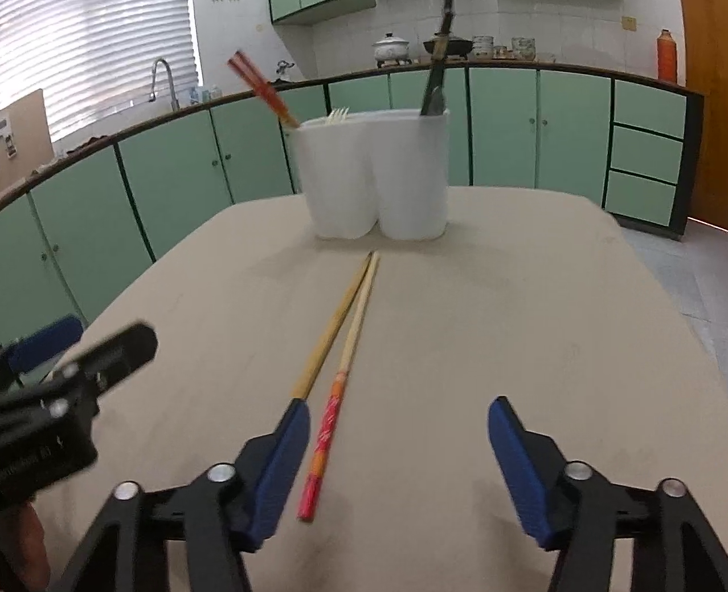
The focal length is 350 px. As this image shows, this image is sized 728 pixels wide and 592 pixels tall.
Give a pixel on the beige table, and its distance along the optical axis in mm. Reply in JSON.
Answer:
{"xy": [513, 295], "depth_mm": 239}

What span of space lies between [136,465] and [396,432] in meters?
0.16

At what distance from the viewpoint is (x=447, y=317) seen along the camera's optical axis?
0.23 metres

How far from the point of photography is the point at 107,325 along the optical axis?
0.997 ft

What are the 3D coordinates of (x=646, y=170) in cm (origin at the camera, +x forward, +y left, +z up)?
(117.1, -131.1, 62.0)

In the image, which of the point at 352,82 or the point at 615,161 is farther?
the point at 352,82

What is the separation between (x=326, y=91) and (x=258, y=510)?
239.1cm

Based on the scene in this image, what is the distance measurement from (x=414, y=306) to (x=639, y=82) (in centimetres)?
169.0

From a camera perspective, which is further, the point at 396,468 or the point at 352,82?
the point at 352,82

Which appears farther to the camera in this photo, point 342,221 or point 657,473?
point 342,221

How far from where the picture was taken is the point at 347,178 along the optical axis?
1.063 ft

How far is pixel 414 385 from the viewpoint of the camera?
185 millimetres

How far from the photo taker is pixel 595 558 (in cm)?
3.9

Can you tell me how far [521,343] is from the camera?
19.7 centimetres

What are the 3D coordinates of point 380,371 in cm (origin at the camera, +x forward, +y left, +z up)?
(19.9, -0.9, -4.3)

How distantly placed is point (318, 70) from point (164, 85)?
55.82 inches

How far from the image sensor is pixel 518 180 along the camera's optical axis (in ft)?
5.40

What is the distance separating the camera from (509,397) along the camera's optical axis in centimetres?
16.6
